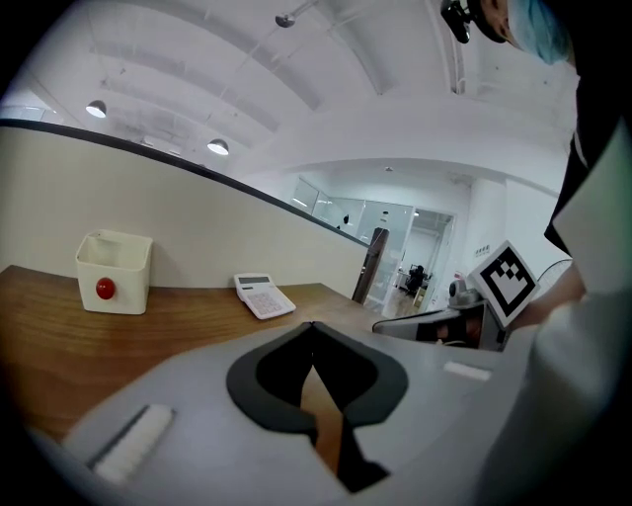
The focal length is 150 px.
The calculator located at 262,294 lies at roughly 14.2 inches from the camera.
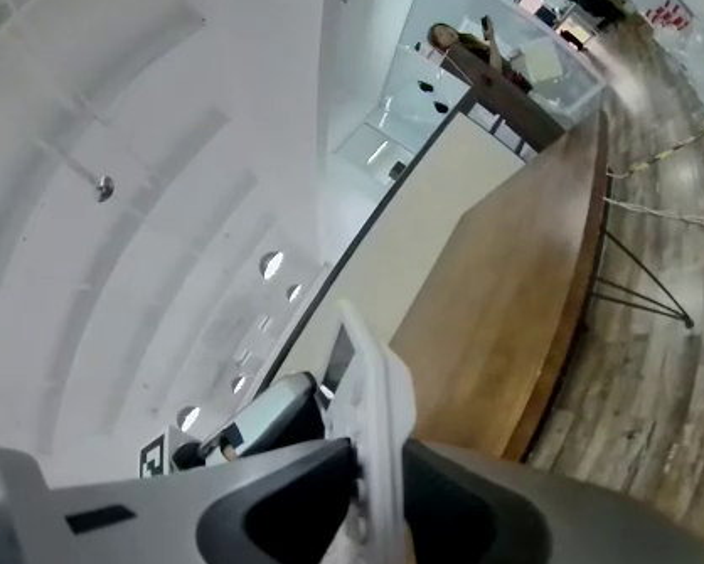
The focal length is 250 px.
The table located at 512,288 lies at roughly 13.3 inches from the camera.
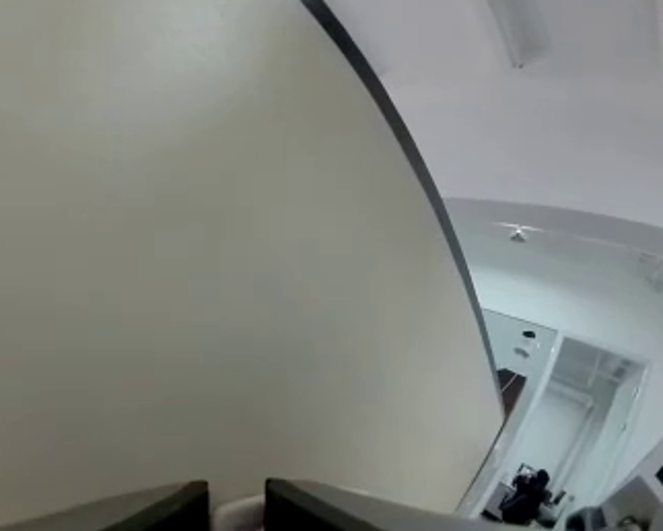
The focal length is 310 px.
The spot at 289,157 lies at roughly 4.6 inches from the camera.
